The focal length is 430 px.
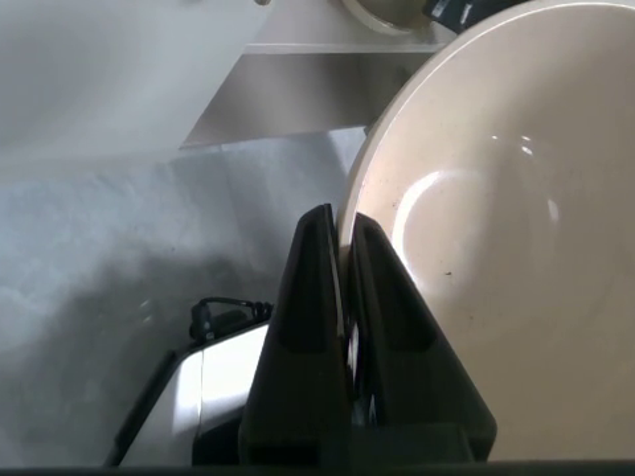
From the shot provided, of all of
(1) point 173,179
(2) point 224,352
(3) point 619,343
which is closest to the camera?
(3) point 619,343

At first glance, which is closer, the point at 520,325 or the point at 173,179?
the point at 520,325

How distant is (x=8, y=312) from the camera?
0.607 meters

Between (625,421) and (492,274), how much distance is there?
0.068 meters

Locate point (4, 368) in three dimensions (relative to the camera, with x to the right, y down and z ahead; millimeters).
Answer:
(-452, 188, 607)

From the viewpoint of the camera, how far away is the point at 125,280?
68.9 cm

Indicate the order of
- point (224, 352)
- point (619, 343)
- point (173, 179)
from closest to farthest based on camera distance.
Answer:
point (619, 343) → point (224, 352) → point (173, 179)

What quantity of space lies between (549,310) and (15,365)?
2.322ft

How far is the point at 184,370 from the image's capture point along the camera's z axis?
50.7cm

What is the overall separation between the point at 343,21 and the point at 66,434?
703 millimetres

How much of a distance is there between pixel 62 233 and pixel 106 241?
2.44 inches

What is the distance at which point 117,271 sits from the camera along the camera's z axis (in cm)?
68.3

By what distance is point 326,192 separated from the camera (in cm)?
88.9

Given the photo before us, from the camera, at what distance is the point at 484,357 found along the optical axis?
0.175 m

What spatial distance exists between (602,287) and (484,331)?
0.050 m

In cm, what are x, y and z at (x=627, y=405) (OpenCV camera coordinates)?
(11.1, 6.0, 15.5)

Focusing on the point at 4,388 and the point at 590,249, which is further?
the point at 4,388

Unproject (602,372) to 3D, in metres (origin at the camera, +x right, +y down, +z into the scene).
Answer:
(0.108, 0.051, 0.164)

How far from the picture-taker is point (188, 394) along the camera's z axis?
508 millimetres

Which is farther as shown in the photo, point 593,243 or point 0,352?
point 0,352

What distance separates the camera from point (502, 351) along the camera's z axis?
17.6cm

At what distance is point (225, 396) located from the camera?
1.729 ft

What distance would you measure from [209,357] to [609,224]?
1.478 ft
